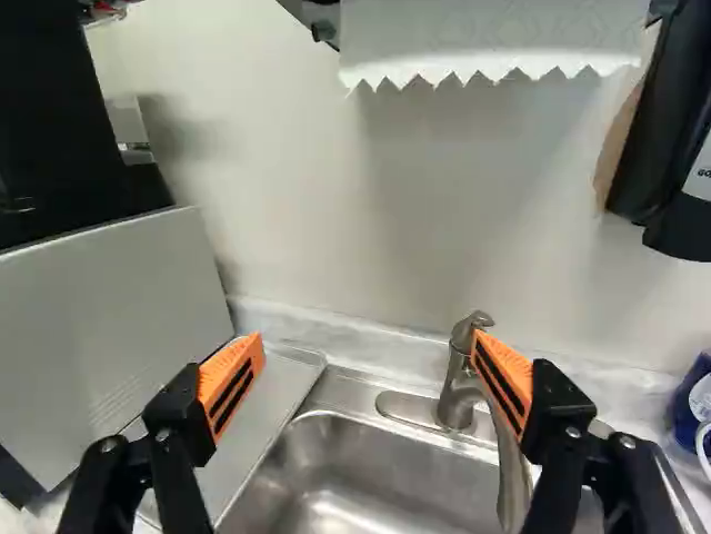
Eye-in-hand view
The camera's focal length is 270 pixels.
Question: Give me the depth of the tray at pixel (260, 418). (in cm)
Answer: roughly 44.9 cm

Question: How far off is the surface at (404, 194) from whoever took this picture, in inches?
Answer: roughly 16.3 in

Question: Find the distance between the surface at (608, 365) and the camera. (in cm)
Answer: roughly 42.2 cm

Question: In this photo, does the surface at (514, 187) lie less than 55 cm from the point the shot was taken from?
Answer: yes

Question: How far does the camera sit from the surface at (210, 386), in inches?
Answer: roughly 5.0 in

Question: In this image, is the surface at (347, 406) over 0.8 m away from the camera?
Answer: no

